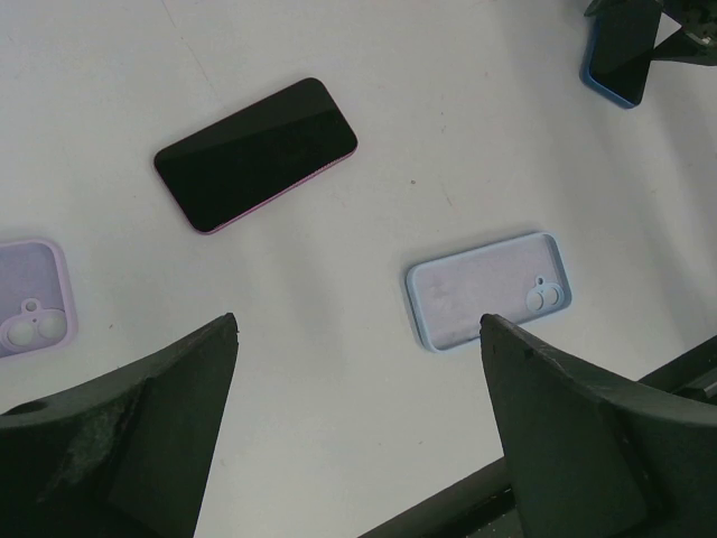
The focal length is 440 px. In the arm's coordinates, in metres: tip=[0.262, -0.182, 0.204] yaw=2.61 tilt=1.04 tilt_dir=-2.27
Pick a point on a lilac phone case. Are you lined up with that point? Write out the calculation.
Lilac phone case: at (31, 297)
Going straight down, the gripper lands at: (293, 329)
Error right in the image: about -0.175 m
Error up in the image: about 0.023 m
Image right, in the arm's axes = (cos(yaw), sin(yaw)) = (cos(2.61), sin(2.61)) = (-0.862, 0.507)
Image up, in the arm's axes = (-sin(yaw), cos(yaw)) = (-0.507, -0.862)
Move = error right * image right + error up * image up = -0.175 * (-0.862, 0.507) + 0.023 * (-0.507, -0.862) = (0.139, -0.109) m
New position = tip + move = (0.262, -0.182) + (0.139, -0.109) = (0.401, -0.291) m
Length of the move = sqrt(0.139^2 + (-0.109)^2) = 0.177 m
Lined up (within 0.02 m)? 0.177 >= 0.02, so no
